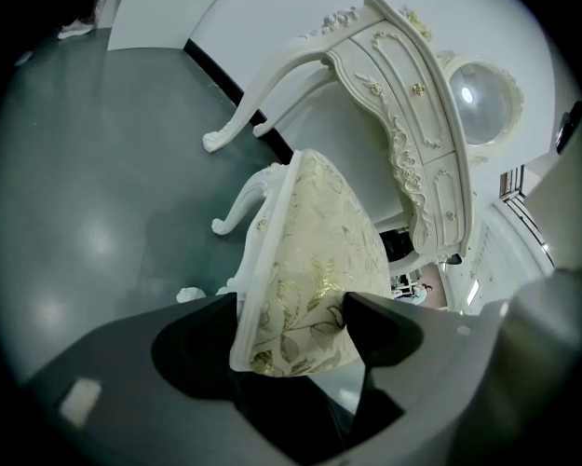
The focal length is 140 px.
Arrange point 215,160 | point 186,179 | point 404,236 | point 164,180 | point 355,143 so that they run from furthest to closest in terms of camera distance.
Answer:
point 404,236, point 355,143, point 215,160, point 186,179, point 164,180

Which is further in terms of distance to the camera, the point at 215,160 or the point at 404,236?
the point at 404,236

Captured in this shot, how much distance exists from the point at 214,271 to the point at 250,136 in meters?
0.754

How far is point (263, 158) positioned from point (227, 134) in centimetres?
32.7

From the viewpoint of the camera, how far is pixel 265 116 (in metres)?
0.693

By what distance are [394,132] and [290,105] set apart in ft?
1.757

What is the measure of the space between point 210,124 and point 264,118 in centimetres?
33.3

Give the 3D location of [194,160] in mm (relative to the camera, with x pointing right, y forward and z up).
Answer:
(-377, 445, 279)

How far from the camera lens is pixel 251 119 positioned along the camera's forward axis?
28.33 inches

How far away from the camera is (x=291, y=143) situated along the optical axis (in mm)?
771

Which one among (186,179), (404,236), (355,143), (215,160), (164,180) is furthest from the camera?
(404,236)

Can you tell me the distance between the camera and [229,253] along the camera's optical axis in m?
0.490

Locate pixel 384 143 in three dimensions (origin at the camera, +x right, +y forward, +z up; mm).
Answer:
(435, 514, 418)

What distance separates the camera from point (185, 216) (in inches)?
15.68

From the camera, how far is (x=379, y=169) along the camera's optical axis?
692mm

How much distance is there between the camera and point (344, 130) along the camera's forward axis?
0.626 m

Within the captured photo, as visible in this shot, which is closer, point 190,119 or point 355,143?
point 190,119

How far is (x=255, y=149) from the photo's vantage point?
715mm

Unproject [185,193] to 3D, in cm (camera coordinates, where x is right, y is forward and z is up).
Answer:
(-36.4, 40.9, 13.5)

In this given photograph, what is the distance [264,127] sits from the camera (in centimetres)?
67.5

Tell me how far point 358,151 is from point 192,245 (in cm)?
89.9

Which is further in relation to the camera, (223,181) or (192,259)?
(223,181)

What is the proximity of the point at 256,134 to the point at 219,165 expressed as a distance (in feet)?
1.228
